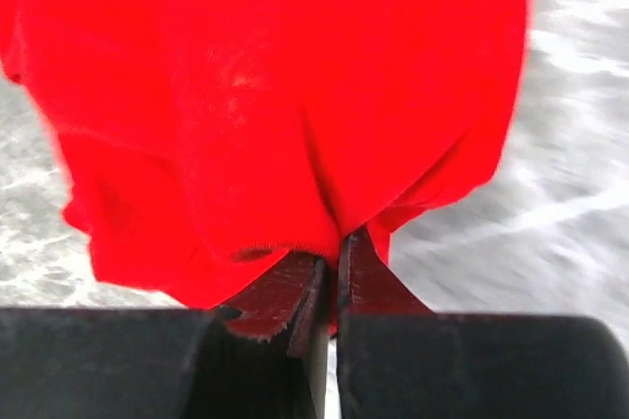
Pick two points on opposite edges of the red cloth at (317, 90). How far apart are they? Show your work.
Real span ≈ 17.5 cm
Edges: (27, 90), (516, 90)
Span in the image = 516 - 27 = 489 px
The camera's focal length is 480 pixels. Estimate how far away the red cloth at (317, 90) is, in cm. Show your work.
Depth = focal length · real span / span in the image = 480 · 17.5 / 489 = 17.2 cm
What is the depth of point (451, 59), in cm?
16.9
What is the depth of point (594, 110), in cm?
19.6
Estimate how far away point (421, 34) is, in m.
0.17
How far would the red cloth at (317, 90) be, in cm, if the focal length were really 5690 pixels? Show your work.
Depth = focal length · real span / span in the image = 5690 · 17.5 / 489 = 203.6 cm
